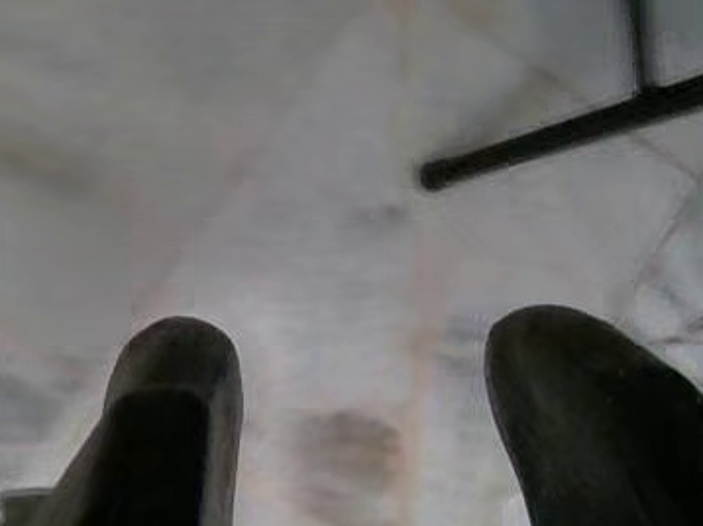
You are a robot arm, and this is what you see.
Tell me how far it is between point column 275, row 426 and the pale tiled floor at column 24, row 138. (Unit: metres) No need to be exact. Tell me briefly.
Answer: Around 0.31m, point to point.
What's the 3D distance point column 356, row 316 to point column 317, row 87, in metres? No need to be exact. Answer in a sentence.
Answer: I'd say 0.19m.
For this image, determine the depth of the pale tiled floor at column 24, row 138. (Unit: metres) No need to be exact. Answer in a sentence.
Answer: It's roughly 0.62m from the lens.
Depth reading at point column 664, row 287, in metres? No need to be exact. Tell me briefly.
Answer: Roughly 0.70m.
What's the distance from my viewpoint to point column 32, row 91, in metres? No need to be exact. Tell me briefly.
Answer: About 0.62m.
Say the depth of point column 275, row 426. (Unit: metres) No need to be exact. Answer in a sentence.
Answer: I'd say 0.64m.
